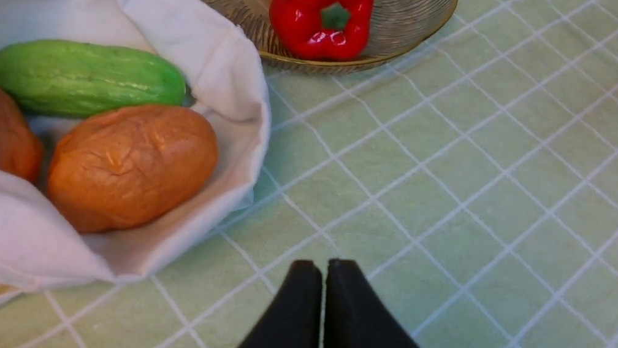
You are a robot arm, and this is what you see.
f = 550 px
depth to the point at (336,183) (inches): 15
depth to the bag @ (104,3) (inches): 13
depth to the point at (293,152) (inches): 15
depth to the point at (562,186) (inches): 16
